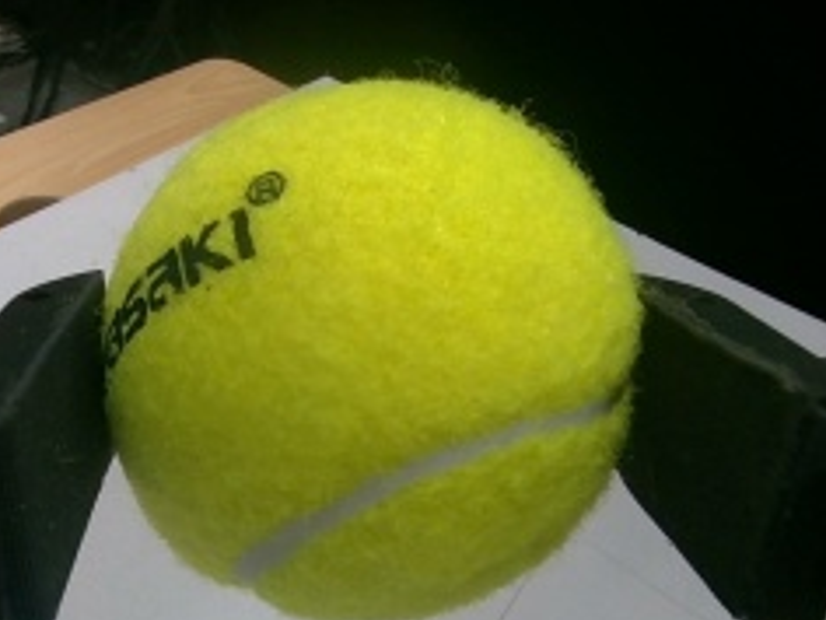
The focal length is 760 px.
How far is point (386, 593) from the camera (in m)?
0.074
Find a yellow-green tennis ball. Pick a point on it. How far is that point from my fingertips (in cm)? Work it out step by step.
Where the fingertips would meet: at (345, 359), depth: about 10.8 cm
Yellow-green tennis ball: at (376, 306), depth: about 6.3 cm
Forward = object depth - fingertip depth = 6.3 - 10.8 = -4.5 cm
Right of the fingertips: about 0.1 cm
Down from the fingertips: about -0.2 cm
Distance = sqrt(forward^2 + right^2 + down^2) = sqrt((-4.5)^2 + 0.1^2 + (-0.2)^2) = 4.5 cm
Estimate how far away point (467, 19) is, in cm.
111.9
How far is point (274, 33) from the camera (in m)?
1.419
